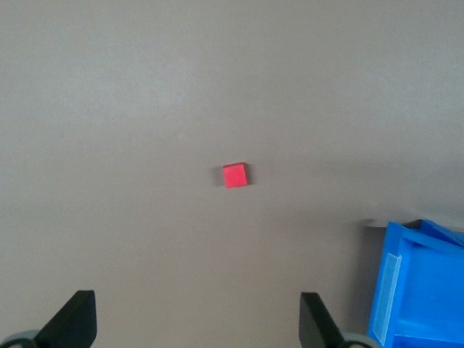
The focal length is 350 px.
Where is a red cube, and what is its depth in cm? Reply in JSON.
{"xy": [234, 172], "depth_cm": 59.1}
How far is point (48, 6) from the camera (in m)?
0.584
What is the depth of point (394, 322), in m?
0.557
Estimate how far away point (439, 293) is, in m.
0.609
